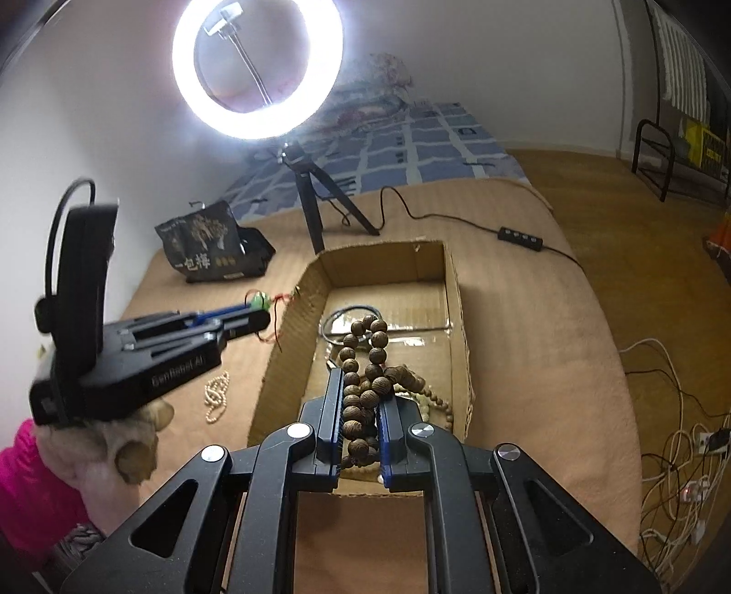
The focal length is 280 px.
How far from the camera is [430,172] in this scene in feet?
1.936

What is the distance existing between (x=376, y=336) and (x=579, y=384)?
24.6 cm

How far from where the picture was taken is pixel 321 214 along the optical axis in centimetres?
55.5

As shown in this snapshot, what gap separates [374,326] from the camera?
0.127 m

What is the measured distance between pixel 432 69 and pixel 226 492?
164.2cm

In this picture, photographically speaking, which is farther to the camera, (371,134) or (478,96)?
(478,96)

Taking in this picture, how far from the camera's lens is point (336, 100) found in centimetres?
87.4

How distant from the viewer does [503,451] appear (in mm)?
62

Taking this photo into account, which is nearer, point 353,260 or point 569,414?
point 569,414

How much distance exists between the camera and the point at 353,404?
0.346ft

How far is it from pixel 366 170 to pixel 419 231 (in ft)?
1.164

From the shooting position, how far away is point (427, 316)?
314 mm

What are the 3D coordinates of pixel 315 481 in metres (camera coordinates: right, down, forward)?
(-0.012, 0.048, 0.065)

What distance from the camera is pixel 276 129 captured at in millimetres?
305

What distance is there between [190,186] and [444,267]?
94.1cm

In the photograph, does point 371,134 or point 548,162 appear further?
point 548,162

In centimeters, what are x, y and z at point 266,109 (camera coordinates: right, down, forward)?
(-12.0, -25.0, 28.5)

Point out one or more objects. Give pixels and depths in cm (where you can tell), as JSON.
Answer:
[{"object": "small pale bead strand", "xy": [216, 396]}, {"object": "cardboard box", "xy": [459, 320], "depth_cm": 23.8}]
